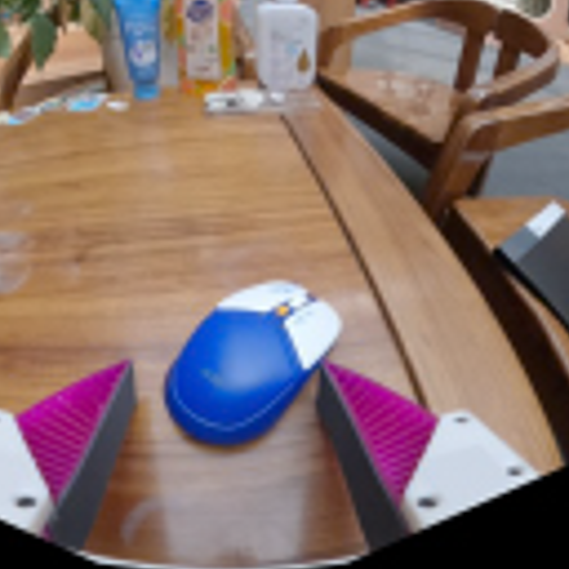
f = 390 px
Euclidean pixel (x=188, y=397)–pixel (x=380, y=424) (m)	0.09
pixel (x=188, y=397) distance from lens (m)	0.17
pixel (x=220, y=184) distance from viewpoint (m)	0.34
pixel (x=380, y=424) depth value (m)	0.12
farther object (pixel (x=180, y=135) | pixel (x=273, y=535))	pixel (x=180, y=135)
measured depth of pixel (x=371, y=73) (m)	1.16
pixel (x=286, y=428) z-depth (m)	0.19
